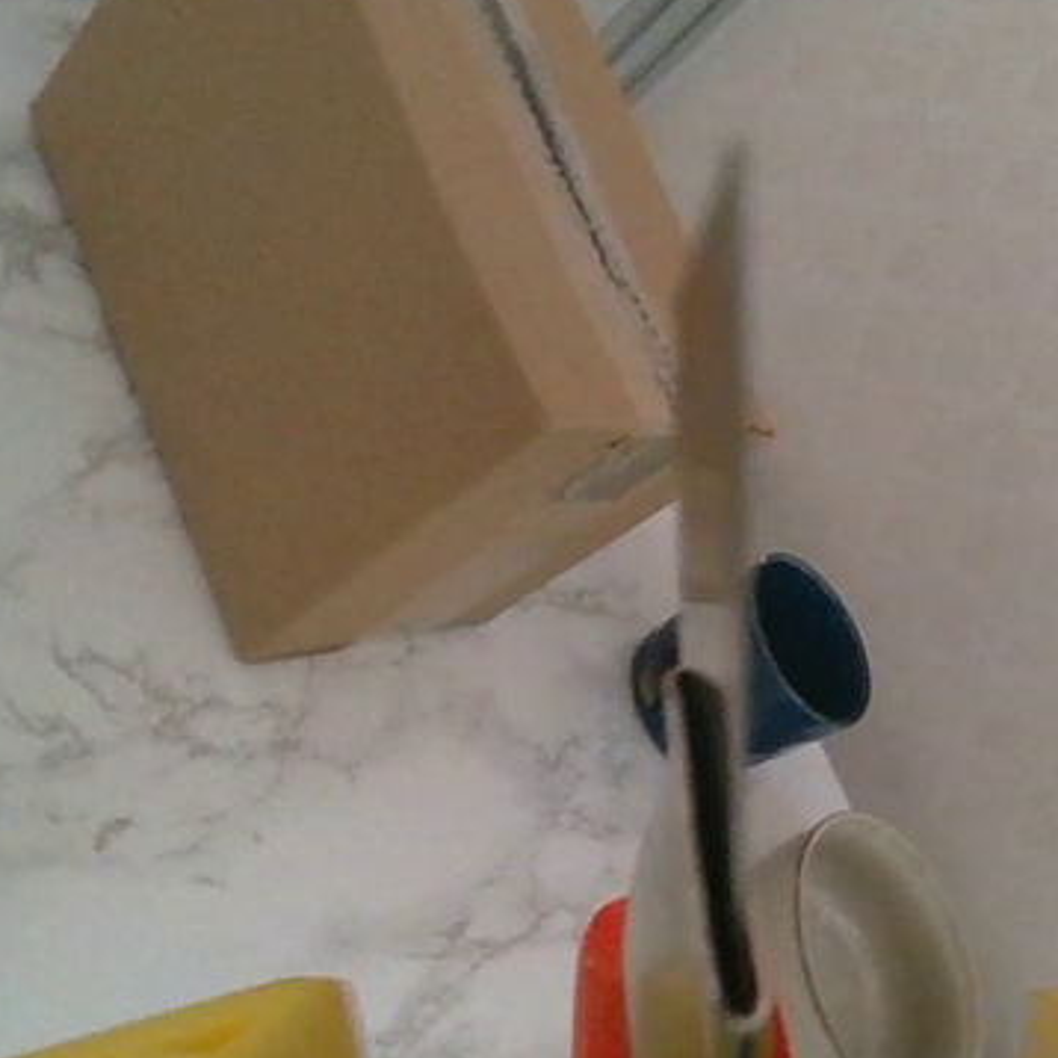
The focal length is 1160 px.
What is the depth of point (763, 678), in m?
0.518
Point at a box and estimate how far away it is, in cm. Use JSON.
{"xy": [370, 214], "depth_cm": 34.6}
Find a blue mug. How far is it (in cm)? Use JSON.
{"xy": [817, 675], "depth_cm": 58.7}
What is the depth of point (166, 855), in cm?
36.2
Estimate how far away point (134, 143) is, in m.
0.398
